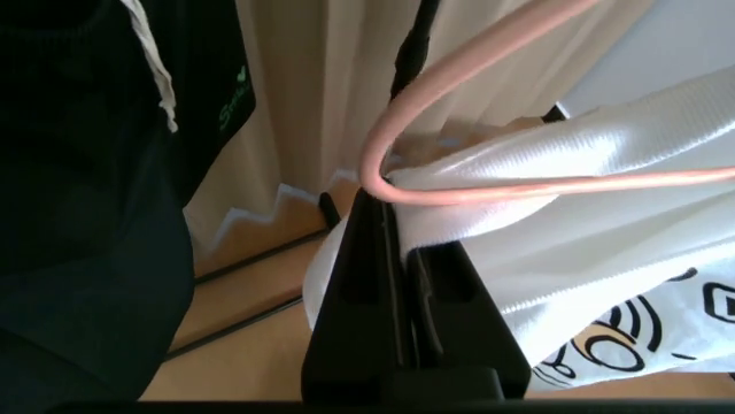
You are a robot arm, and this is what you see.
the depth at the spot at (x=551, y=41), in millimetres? Roughly 1001 millimetres.
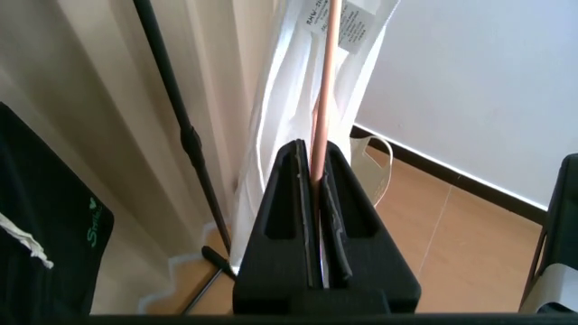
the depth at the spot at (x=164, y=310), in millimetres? Roughly 1091 millimetres.
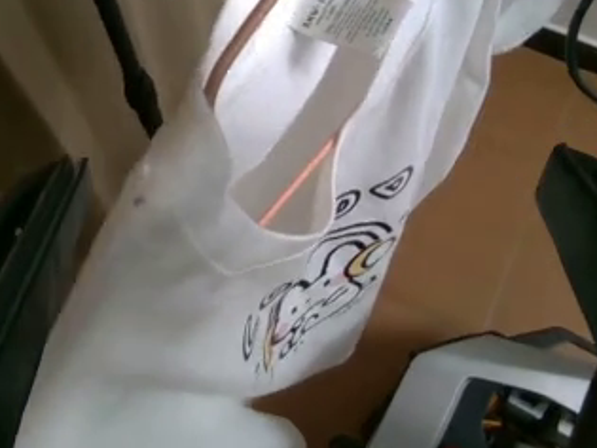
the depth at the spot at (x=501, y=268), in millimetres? Roughly 1437 millimetres.
